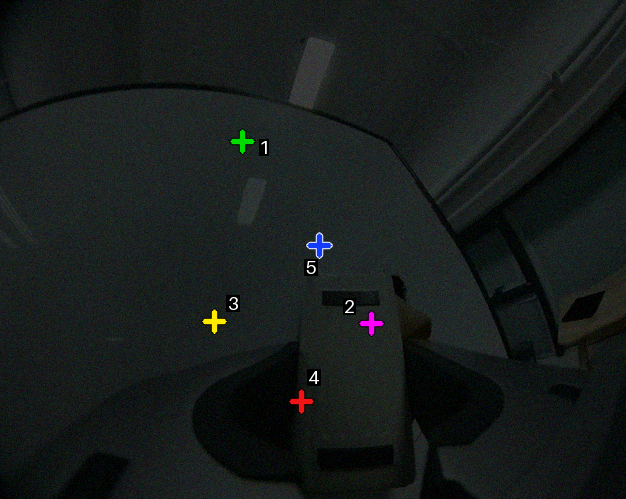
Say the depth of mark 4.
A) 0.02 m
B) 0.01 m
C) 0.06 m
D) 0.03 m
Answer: C)
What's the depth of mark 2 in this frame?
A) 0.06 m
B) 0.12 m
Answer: A)
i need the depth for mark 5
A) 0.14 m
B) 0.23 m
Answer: A)
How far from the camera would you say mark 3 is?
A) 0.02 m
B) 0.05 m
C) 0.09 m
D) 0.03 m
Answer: C)
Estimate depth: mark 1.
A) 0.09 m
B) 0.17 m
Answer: B)
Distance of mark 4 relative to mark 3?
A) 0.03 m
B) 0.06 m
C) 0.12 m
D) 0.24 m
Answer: B)
